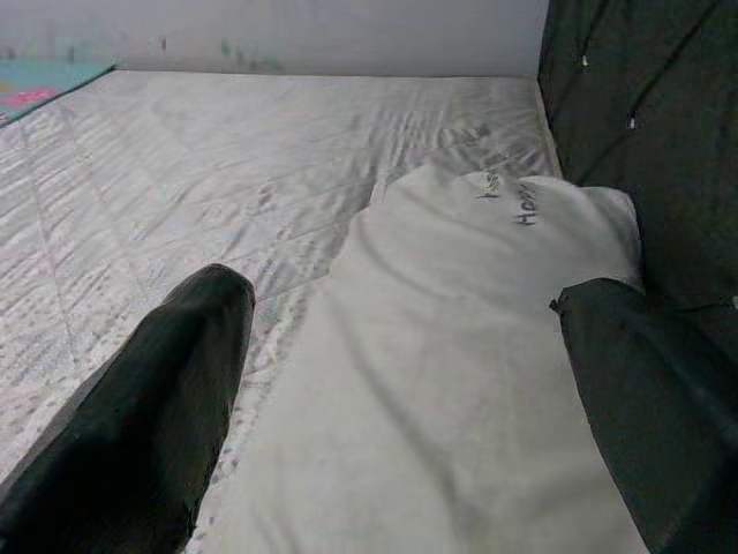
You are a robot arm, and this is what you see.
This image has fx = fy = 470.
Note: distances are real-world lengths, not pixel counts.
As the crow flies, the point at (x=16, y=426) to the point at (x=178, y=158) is 58.8 centimetres.
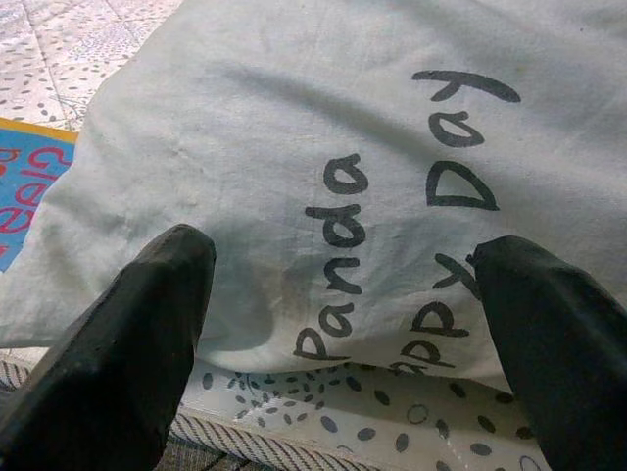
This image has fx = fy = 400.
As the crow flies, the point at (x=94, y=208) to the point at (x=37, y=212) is 4.1 centimetres.
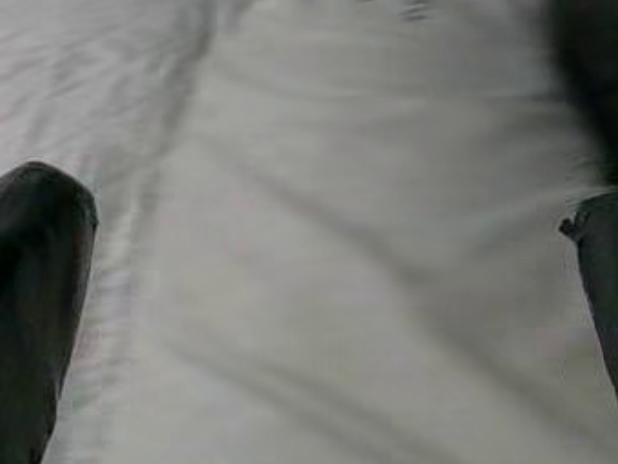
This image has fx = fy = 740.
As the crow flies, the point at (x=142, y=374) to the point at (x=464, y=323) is 17.5 centimetres.
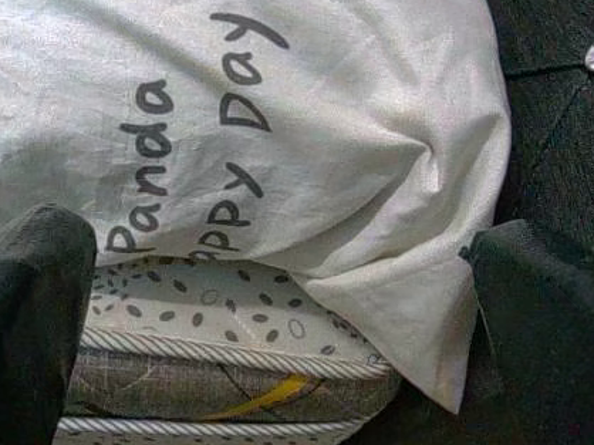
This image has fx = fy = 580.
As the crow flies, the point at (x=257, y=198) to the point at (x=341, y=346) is 12.4 centimetres.
